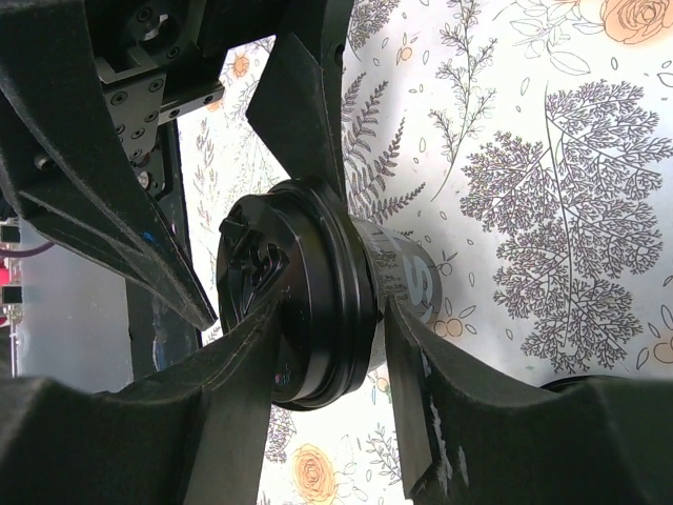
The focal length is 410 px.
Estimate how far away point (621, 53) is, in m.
0.180
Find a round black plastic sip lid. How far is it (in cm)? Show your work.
Position in the image: (290, 246)
Endpoints: (272, 188), (319, 406)
Size in the image = sqrt((319 - 272)^2 + (406 - 188)^2) = 223 px
True size: about 8.4 cm
Depth = focal length * true size / size in the image = 410 * 8.4 / 223 = 15.4 cm
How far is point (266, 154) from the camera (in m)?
0.320
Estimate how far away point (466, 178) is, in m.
0.221
